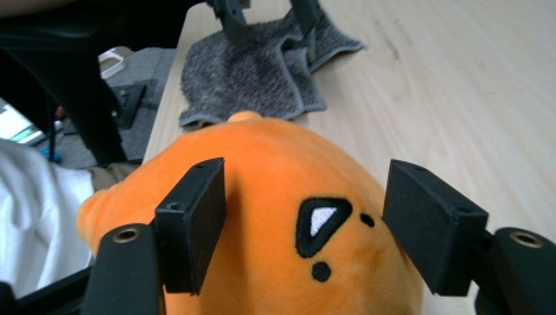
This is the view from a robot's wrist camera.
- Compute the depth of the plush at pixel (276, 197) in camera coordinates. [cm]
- ~11.6 centimeters
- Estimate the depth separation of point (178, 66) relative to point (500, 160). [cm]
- ~11.9 centimeters
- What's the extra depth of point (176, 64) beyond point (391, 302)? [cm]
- ~25.8 centimeters
